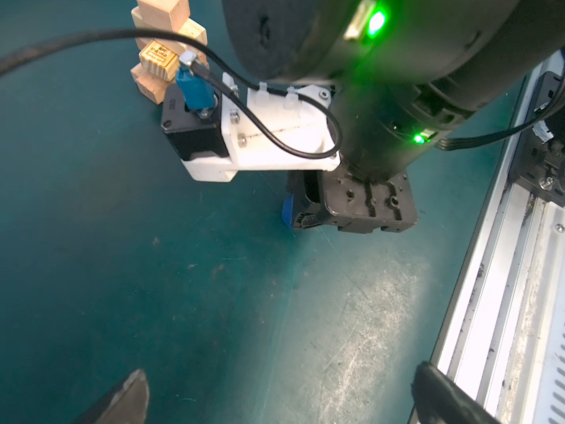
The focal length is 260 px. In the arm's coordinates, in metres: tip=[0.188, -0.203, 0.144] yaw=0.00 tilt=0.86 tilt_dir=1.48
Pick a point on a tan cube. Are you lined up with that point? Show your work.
Tan cube: pixel (163, 2)
Going straight down, the gripper lands at: (258, 360)
Gap right in the image ≈ -0.084 m
Gap up in the image ≈ 0.244 m
Image right, in the arm's axes = (cos(yaw), sin(yaw)) = (cos(0.00), sin(0.00)) = (1.000, 0.000)
Image up, in the arm's axes = (-sin(yaw), cos(yaw)) = (0.000, 1.000)
Move = gap right * image right + gap up * image up = -0.084 * (1.000, 0.000) + 0.244 * (0.000, 1.000) = (-0.084, 0.244) m
Goal = tip + move = (0.188, -0.203) + (-0.084, 0.244) = (0.104, 0.041) m
Distance to move = sqrt((-0.084)^2 + 0.244^2) = 0.258 m
Lined up (within 0.02 m)? 0.258 >= 0.02, so no
